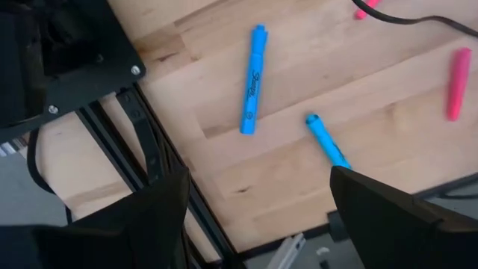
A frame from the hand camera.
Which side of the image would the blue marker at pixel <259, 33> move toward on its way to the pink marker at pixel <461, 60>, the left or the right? right
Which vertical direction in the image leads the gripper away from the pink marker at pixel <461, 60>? down
